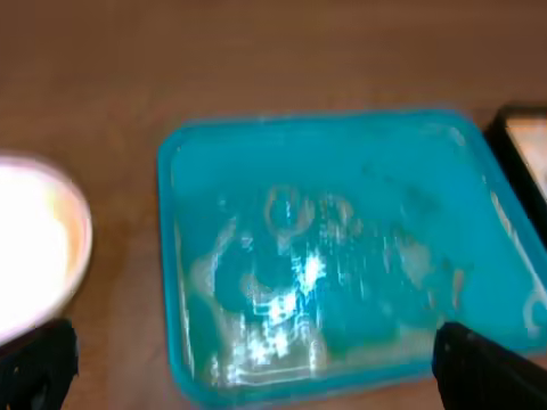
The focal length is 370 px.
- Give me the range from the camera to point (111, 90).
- 46.3 cm
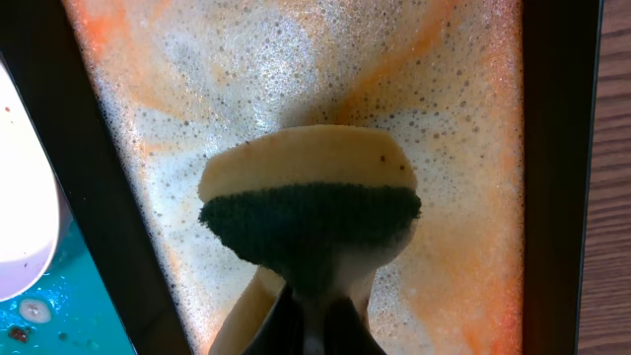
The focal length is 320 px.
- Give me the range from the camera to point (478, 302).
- 15.9 cm
